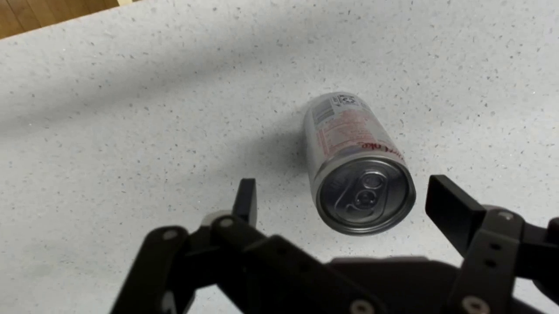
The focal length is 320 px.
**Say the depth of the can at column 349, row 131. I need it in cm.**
19 cm

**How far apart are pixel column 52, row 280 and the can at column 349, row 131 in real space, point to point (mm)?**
357 mm

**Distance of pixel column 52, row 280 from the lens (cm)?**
34 cm

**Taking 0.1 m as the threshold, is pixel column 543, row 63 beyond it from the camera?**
yep

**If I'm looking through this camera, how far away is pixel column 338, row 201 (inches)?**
7 in

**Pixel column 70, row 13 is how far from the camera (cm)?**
100 cm

